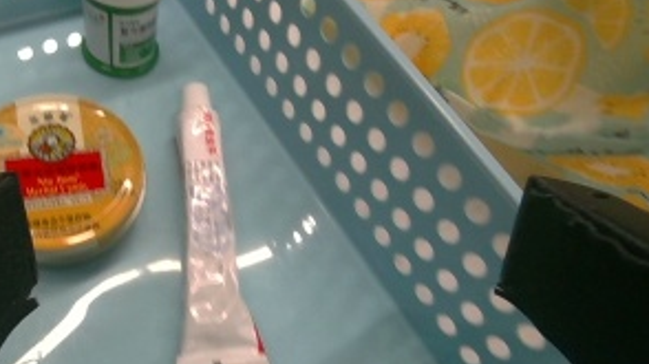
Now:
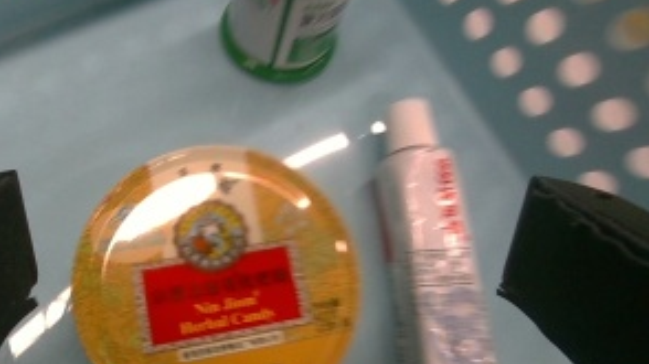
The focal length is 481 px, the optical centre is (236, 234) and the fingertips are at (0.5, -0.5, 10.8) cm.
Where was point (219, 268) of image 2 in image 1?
[55, 161]
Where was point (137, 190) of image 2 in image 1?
[6, 116]
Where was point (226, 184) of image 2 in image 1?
[64, 116]
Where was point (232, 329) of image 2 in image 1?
[60, 193]
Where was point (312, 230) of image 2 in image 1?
[116, 143]
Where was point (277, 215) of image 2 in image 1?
[95, 134]
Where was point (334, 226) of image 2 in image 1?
[130, 141]
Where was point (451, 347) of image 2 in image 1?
[206, 216]
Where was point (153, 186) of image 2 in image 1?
[17, 114]
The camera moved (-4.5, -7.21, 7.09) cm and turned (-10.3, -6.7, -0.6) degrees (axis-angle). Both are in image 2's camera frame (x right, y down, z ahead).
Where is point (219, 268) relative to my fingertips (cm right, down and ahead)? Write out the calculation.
Match in image 1: (55, 161)
Lens distortion: small
Corrected for the turn = (55, 161) rotated by (10.3, 6.7, 0.6) degrees = (112, 72)
Parallax in y = 72 - 268 = -196 px
Pixels from centre = 72 - 234 = -162 px
Depth = (focal length * move down - pixels from centre * move ahead) / parallax = (481 * (-7.21) - (-162) * 7.09) / (-196) = (-3468.01 - (-1148.58)) / (-196) = -2319.43 / (-196) = 11.8 cm
Right of the camera = (x - centre x) * depth / focal length = (219 - 236) * 11.8 / 481 = -0.4 cm
Down from the camera = (y - centre y) * depth / focal length = (268 - 234) * 11.8 / 481 = 0.8 cm
From the fingertips = (right, down, depth) - fingertips = (-0.4, 0.8, 11.8) - (0.5, -0.5, 10.8) = (-0.9, 1.3, 1.0) cm
Would closing now pinch that exact spot? maybe
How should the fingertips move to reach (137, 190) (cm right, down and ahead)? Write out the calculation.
Match in image 1: (6, 116)
Lens distortion: small
Corrected for the turn = (6, 116) rotated by (10.3, 6.7, 0.6) degrees = (62, 25)
Parallax in y = 25 - 190 = -165 px
Pixels from centre = 25 - 234 = -209 px
Depth = (focal length * move down - pixels from centre * move ahead) / parallax = (481 * (-7.21) - (-209) * 7.09) / (-165) = (-3468.01 - (-1481.81)) / (-165) = -1986.2 / (-165) = 12.0 cm
Right of the camera = (x - centre x) * depth / focal length = (137 - 236) * 12.0 / 481 = -2.5 cm
Down from the camera = (y - centre y) * depth / focal length = (190 - 234) * 12.0 / 481 = -1.1 cm
From the fingertips = (right, down, depth) - fingertips = (-2.5, -1.1, 12.0) - (0.5, -0.5, 10.8) = (-3.0, -0.6, 1.2) cm
Would closing now pinch that exact spot? maybe
